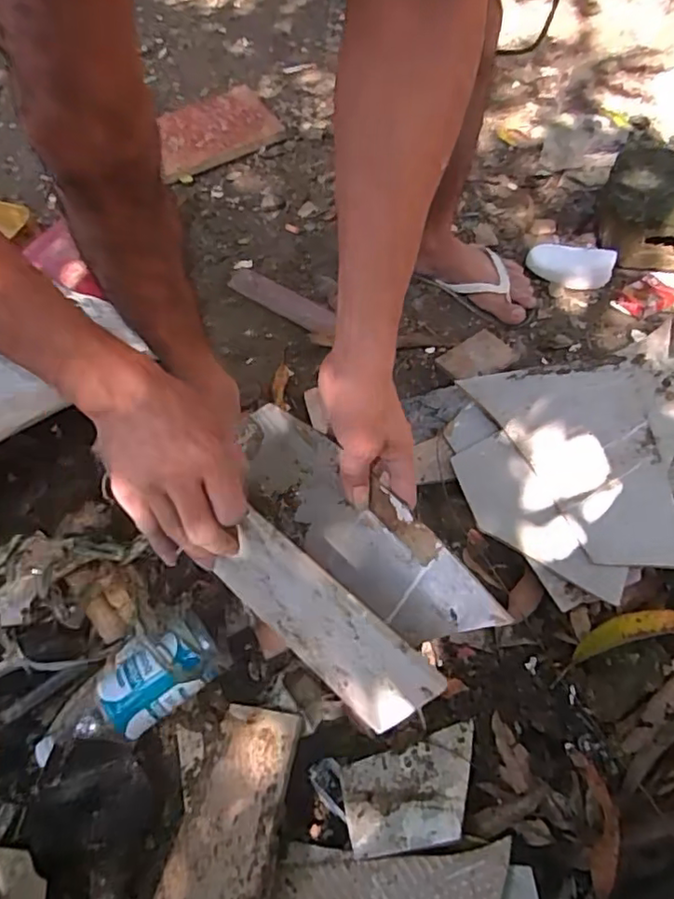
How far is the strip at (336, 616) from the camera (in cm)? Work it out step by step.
Endpoints: (238, 530), (418, 712)
Real span ≈ 20.3 cm
Apparent span = √((418 − 238)² + (712 − 530)²) = 256 px
Focal length ≈ 590 px
Distance = focal length × real span ÷ apparent span = 590 × 20.3 ÷ 256 = 46.8 cm
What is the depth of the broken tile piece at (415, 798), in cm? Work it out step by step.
Endpoints: (471, 721), (354, 856)
Real span ≈ 18.1 cm
Apparent span = √((471 − 354)² + (856 − 721)²) = 179 px
Distance = focal length × real span ÷ apparent span = 590 × 18.1 ÷ 179 = 59.7 cm
